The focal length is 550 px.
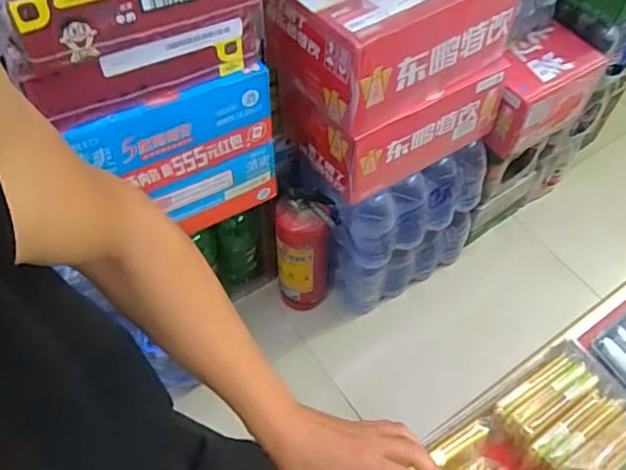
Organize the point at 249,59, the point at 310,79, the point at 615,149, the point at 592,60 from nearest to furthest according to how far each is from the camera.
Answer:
the point at 249,59 < the point at 310,79 < the point at 592,60 < the point at 615,149

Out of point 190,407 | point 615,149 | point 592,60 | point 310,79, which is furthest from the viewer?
point 615,149

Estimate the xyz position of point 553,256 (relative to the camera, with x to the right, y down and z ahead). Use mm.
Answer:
(785, 71, 1733)

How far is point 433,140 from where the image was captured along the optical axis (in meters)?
1.131

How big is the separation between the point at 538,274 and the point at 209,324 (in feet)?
5.165

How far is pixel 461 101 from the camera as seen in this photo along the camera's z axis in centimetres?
109.4

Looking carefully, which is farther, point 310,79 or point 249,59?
point 310,79

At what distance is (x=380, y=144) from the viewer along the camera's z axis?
104.5 cm

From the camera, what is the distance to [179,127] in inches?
34.68

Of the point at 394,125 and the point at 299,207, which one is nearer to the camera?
the point at 394,125

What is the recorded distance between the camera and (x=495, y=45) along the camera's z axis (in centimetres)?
105.8

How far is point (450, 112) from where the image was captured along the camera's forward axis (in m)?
1.093

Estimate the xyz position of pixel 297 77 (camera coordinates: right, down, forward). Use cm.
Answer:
(-2.9, -29.8, 103.7)

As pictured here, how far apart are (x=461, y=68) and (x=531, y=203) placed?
0.928 metres

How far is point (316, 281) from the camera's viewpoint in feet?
4.649

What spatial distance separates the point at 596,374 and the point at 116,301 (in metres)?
0.486

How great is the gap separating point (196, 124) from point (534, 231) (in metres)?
1.269

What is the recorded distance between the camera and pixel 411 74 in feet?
3.138

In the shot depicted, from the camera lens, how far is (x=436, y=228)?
1.386m

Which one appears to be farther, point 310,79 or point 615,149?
point 615,149

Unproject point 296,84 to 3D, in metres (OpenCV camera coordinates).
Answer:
(-0.031, -0.290, 1.062)

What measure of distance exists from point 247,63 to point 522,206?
122.5cm

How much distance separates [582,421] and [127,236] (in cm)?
47.5
